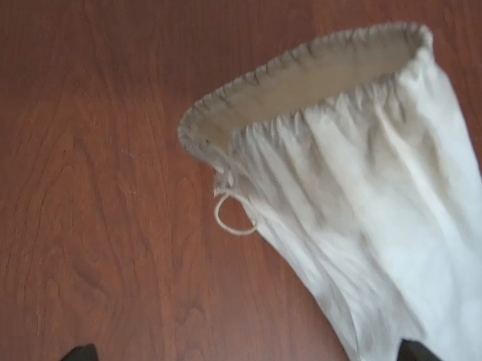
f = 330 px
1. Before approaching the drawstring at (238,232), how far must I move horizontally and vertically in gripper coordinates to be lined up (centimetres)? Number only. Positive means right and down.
(-1.0, 10.6)
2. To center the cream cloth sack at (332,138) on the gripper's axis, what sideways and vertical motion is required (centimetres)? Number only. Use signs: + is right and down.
(3.6, -3.5)
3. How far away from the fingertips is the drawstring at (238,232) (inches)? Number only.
8.8
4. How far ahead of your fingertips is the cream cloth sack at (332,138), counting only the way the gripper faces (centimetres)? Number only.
7.1
